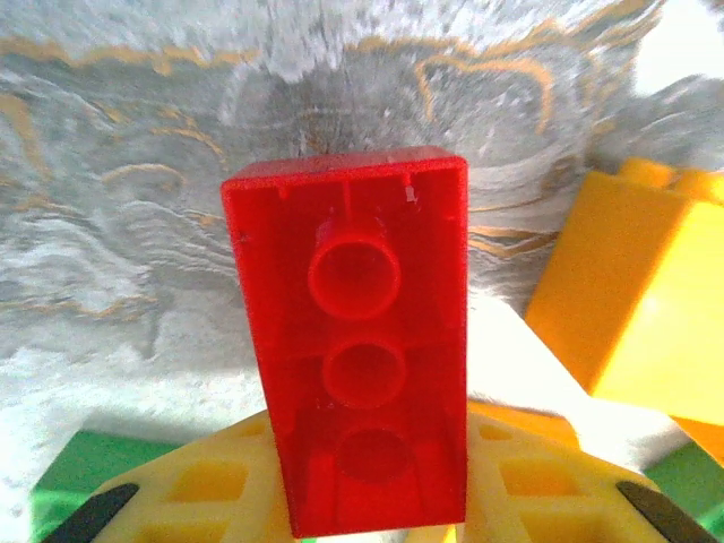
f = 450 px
| the surface at (558,434) distance from viewpoint (mm) | 115 |
| the red brick at pixel (358,339) distance from lens (mm) | 69 |
| the marbled table at pixel (136,226) z distance from camera (mm) | 94 |
| distance between the marbled table at pixel (136,226) and the red brick at pixel (358,339) (mm) | 58 |
